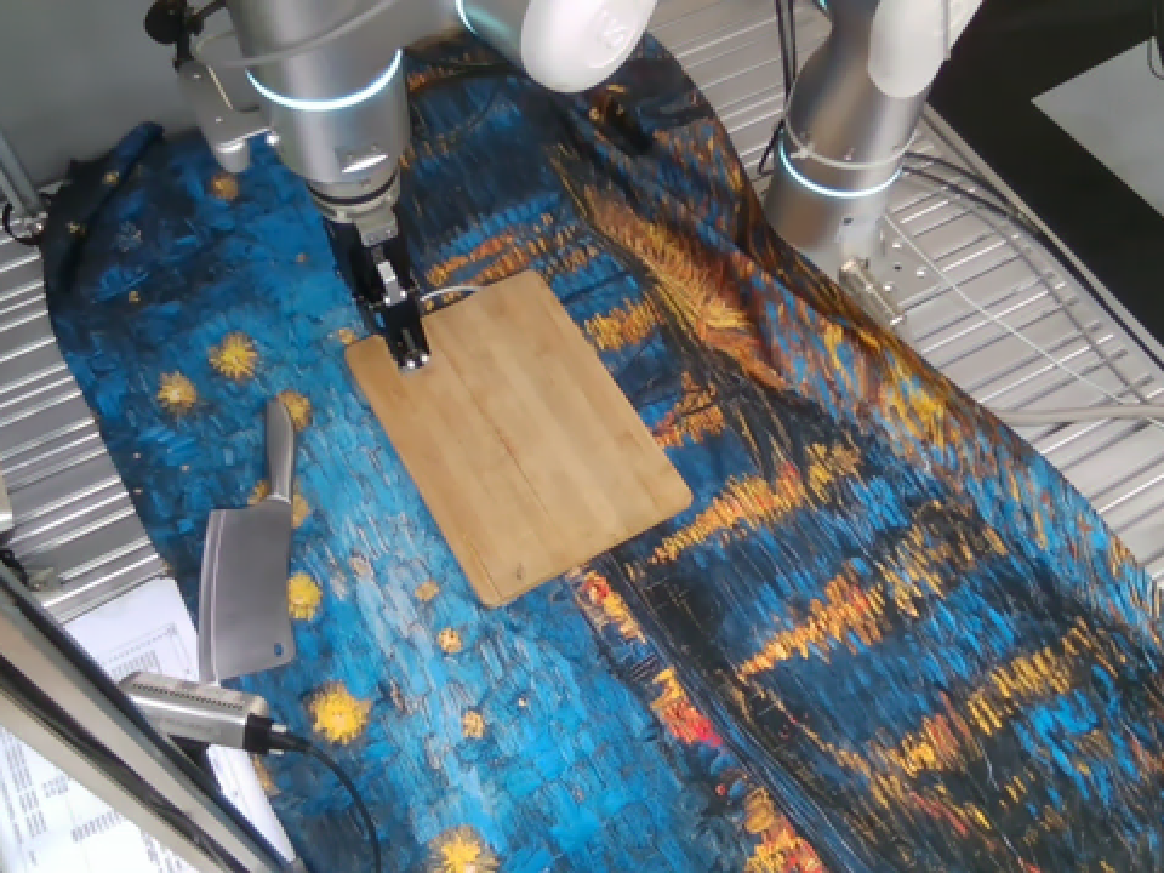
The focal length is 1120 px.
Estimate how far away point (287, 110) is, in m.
0.724
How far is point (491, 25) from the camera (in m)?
0.669
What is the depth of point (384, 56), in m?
0.706
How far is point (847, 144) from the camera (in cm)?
105.1
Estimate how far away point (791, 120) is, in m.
1.090
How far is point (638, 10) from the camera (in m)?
0.669
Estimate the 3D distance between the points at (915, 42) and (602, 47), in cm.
39.0
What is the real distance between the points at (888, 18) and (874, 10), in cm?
1.4
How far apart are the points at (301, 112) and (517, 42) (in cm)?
16.0
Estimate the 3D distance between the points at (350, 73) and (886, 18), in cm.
46.3
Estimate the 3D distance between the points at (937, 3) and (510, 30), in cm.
43.0
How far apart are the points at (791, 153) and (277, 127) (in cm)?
55.9
